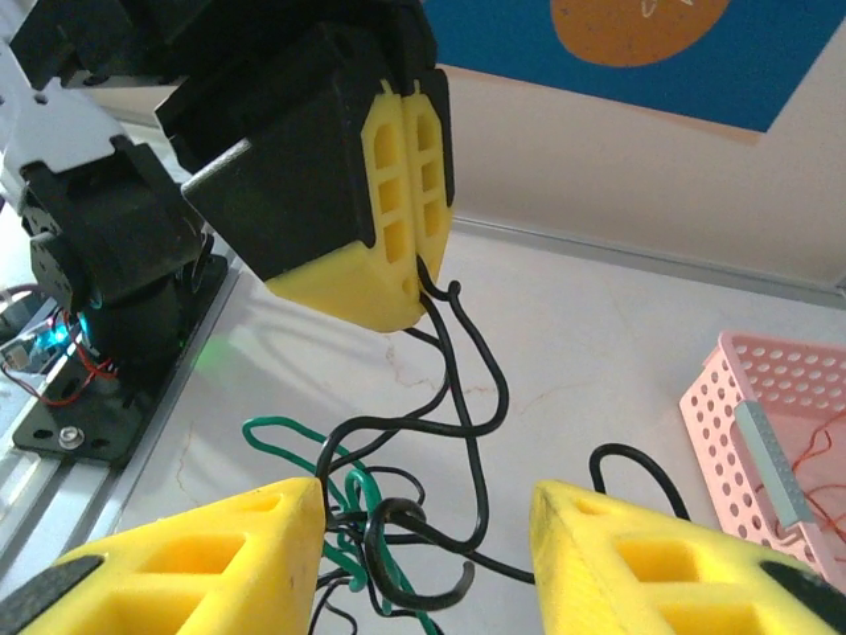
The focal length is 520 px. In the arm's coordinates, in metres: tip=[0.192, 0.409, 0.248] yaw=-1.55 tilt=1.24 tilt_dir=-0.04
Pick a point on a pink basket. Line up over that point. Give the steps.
Pink basket: at (795, 377)
Going straight down, the gripper lands: below the picture
Error right in the picture ≈ 0.332 m
Error up in the picture ≈ 0.212 m
Picture right, in the arm's axes = (cos(yaw), sin(yaw)) = (cos(-1.55), sin(-1.55)) = (0.021, -1.000)
Picture up, in the arm's axes = (-sin(yaw), cos(yaw)) = (1.000, 0.021)
Move = error right × picture right + error up × picture up = 0.332 × (0.021, -1.000) + 0.212 × (1.000, 0.021) = (0.219, -0.328) m
Goal = tip + move = (0.192, 0.409) + (0.219, -0.328) = (0.411, 0.081) m
Length of the move = √(0.219² + (-0.328)²) = 0.394 m
Lined up before the move (within 0.02 m)? 0.394 ≥ 0.02, so no
